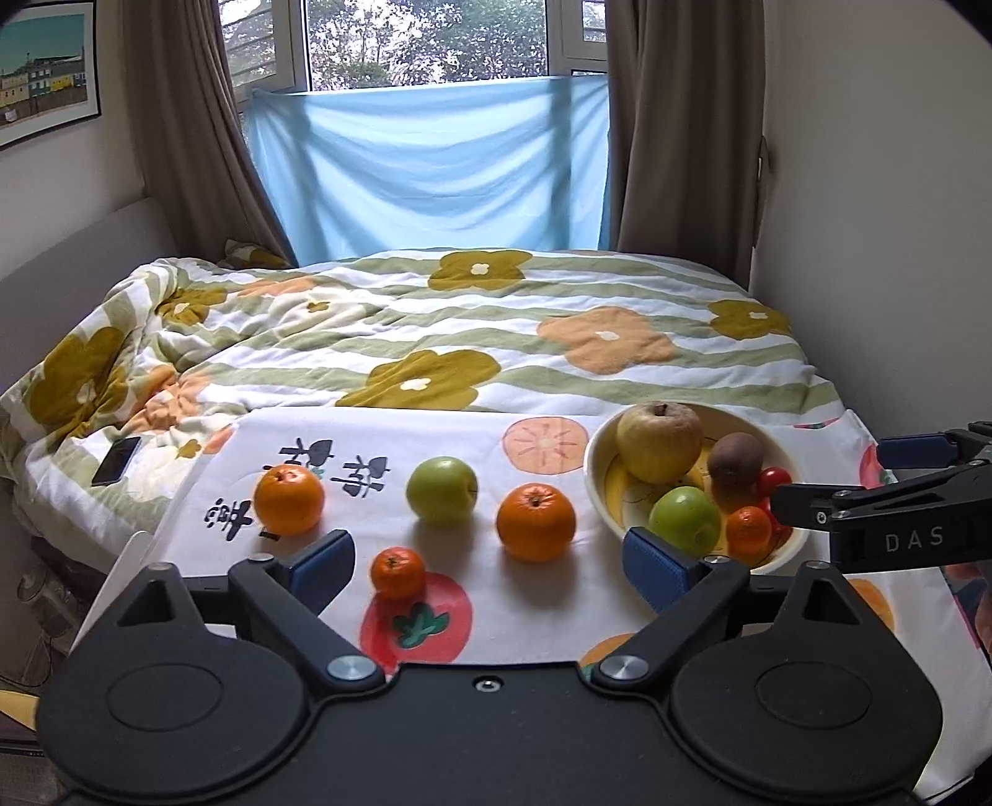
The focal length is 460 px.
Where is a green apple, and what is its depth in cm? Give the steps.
Position in the image: (442, 488)
Opposite edges: (406, 491), (477, 491)
Span in pixels = 477 - 406 = 71 px
Real span ≈ 5.3 cm
Distance from the camera = focal length * real span / span in pixels = 460 * 5.3 / 71 = 34.3 cm
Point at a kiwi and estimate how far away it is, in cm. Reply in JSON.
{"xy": [735, 463], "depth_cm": 34.1}
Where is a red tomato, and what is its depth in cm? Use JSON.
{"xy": [766, 477], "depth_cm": 33.6}
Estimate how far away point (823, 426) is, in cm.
42.0
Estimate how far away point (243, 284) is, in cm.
120.3
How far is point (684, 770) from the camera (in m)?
0.041
